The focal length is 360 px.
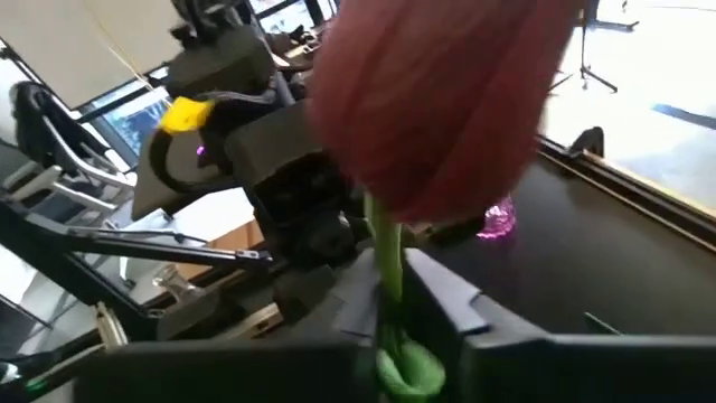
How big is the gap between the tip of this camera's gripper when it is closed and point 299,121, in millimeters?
91

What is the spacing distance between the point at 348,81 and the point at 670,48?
3022 mm

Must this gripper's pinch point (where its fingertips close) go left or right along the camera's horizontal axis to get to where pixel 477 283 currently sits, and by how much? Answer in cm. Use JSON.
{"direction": "right", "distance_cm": 13.4}

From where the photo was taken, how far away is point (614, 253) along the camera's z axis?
432 millimetres

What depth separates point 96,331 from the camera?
0.629 metres

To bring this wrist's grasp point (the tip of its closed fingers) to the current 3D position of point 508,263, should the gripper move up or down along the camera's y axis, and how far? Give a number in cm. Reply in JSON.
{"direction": "down", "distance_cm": 6.2}

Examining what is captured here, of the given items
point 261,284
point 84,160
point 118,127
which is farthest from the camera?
point 118,127

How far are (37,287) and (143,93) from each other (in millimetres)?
1643

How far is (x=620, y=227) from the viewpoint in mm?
456

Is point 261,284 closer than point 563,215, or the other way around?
point 563,215

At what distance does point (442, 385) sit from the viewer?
0.071 metres

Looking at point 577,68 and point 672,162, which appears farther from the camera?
point 577,68

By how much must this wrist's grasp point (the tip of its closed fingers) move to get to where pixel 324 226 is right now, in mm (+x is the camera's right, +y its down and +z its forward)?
(-31, -6, 77)

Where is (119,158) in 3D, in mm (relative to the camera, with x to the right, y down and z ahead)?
(-1897, -337, 2783)

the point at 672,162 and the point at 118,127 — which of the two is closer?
the point at 672,162

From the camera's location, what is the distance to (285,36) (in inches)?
44.94

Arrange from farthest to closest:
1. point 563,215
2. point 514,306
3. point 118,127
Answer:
point 118,127 > point 563,215 > point 514,306

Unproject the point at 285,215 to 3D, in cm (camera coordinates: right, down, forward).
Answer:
(-4.0, 0.7, 18.3)

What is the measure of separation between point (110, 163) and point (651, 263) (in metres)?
2.858

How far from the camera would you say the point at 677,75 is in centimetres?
201.4

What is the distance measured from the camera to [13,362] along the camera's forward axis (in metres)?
0.629

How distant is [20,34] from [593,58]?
12.424 feet

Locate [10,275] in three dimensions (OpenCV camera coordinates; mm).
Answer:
(-2511, 524, 2553)

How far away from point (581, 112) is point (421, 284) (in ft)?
7.886

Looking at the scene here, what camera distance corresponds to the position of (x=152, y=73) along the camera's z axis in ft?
8.806

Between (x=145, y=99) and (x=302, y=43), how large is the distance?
2315mm

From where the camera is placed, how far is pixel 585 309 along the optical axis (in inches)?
15.59
